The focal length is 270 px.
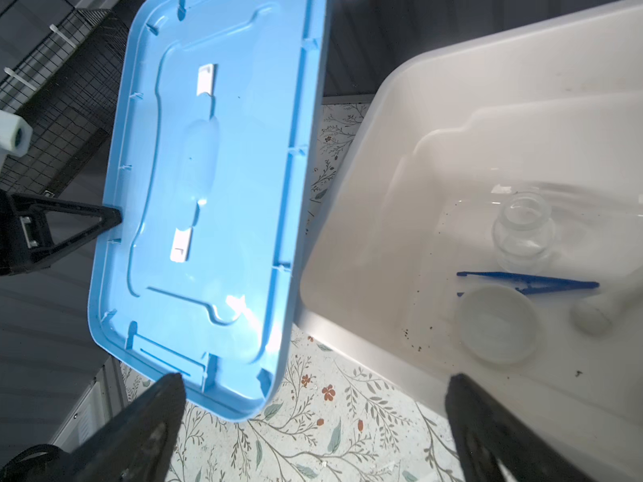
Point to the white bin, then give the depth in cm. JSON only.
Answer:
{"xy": [487, 84], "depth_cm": 21.2}

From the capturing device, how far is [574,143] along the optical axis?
210 mm

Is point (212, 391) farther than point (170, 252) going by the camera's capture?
No

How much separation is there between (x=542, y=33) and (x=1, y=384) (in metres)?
0.909

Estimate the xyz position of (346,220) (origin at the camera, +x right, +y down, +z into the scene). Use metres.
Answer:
(0.019, -0.016, 0.218)

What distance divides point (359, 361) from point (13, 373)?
0.746 metres

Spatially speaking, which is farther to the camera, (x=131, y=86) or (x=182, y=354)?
(x=131, y=86)

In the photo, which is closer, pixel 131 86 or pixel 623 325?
pixel 623 325

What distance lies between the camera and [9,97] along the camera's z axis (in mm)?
395

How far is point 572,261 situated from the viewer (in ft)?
0.835

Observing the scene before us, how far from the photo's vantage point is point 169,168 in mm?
242

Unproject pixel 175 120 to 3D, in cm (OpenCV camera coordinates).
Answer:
(-13.6, -10.5, 24.6)

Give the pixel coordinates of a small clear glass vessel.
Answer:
[523,229]

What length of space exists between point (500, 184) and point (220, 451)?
17.99 inches

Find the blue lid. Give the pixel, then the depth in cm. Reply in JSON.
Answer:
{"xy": [211, 188], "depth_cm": 20.9}

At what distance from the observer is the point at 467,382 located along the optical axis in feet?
0.295

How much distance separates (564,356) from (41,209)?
475mm

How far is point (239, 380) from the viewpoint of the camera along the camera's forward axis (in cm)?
17.3

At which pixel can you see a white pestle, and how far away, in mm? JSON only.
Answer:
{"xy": [633, 288], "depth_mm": 226}

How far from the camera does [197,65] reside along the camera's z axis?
237 millimetres

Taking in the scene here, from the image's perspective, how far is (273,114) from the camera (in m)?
0.180

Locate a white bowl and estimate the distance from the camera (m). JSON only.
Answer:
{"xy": [498, 323], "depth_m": 0.262}
